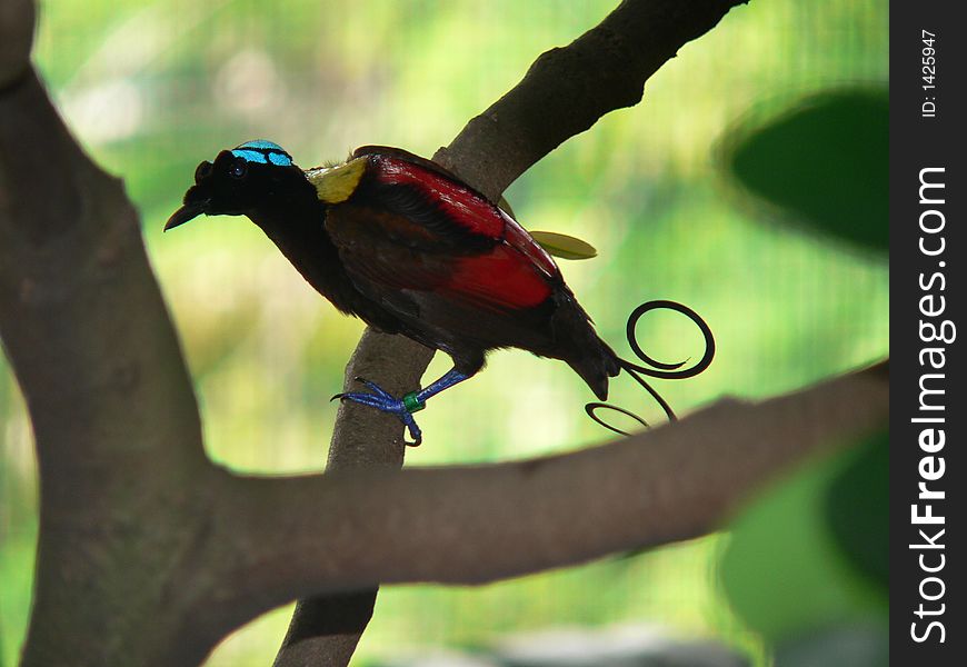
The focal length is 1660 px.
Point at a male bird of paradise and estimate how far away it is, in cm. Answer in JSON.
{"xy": [408, 260], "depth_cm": 50.9}
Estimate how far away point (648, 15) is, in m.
0.62
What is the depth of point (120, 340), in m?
0.40
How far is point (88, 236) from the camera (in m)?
0.40
